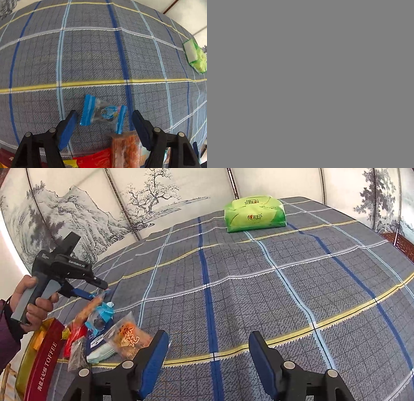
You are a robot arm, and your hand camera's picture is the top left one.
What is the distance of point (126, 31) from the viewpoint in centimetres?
17.0

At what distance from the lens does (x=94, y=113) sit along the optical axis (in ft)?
0.394

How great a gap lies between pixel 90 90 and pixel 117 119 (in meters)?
0.056

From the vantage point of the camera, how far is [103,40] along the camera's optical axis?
15.4 cm

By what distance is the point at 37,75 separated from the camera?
120mm

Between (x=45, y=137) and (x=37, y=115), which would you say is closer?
(x=45, y=137)

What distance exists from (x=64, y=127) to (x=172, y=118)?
21.6 centimetres

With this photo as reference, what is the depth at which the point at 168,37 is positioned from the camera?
21.0cm

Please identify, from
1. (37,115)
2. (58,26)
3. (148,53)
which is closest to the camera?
(37,115)

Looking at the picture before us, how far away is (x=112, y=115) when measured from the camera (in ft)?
0.402

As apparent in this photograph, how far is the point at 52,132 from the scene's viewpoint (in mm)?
64

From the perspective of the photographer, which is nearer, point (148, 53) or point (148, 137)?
point (148, 137)

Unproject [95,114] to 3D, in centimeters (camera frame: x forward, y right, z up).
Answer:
(12.1, -1.0, -4.1)

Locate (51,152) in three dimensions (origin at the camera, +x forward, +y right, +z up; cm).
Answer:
(4.2, -3.6, -4.6)

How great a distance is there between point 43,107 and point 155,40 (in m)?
0.272

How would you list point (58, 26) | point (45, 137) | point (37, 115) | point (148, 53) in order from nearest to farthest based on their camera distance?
point (45, 137) → point (37, 115) → point (58, 26) → point (148, 53)

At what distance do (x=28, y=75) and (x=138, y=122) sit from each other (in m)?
0.174

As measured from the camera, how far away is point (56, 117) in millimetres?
116

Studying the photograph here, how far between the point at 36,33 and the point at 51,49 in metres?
0.065

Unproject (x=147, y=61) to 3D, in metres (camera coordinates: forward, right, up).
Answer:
(0.167, 0.089, 0.047)

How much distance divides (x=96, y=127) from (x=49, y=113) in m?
0.074

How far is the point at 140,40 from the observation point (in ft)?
0.575

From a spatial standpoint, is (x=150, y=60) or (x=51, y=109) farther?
(x=150, y=60)
